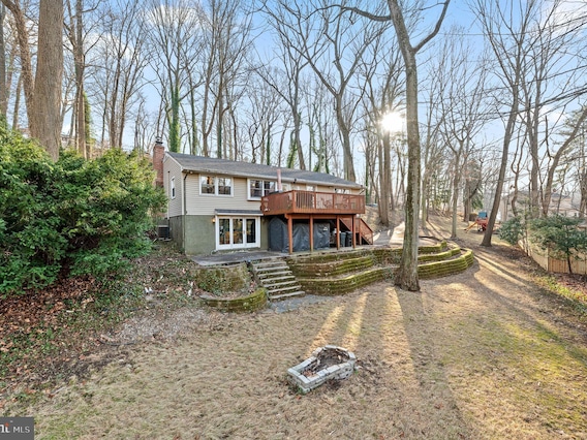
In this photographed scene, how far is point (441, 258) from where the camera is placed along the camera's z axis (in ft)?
45.0

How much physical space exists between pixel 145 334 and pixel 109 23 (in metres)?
16.5

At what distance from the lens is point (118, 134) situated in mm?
22076

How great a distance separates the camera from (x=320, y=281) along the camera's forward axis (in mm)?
9712

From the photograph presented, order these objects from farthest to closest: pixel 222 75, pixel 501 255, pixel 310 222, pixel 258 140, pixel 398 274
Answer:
pixel 258 140 → pixel 222 75 → pixel 501 255 → pixel 310 222 → pixel 398 274

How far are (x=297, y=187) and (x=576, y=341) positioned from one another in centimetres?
1240

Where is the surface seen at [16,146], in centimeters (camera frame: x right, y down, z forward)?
(-625, -167, 597)

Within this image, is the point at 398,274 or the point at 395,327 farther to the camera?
the point at 398,274

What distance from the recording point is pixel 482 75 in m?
18.8

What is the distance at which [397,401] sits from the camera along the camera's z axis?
13.7 ft

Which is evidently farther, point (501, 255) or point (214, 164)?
point (501, 255)

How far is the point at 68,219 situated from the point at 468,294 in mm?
12714

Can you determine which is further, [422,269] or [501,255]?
[501,255]

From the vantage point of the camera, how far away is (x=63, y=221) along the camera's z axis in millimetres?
6294

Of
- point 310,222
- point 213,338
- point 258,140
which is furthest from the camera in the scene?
point 258,140

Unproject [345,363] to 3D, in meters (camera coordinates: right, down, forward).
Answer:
(0.96, 2.62, 4.86)

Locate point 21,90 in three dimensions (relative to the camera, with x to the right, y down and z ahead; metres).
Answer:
(-17.30, -8.25, 16.84)

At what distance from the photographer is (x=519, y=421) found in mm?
3755

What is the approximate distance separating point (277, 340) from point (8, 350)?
5274 millimetres

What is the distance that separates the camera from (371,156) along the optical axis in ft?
107

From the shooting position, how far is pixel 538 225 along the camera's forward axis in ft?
42.7

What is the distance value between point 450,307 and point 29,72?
15.3 m

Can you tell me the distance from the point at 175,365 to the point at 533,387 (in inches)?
256
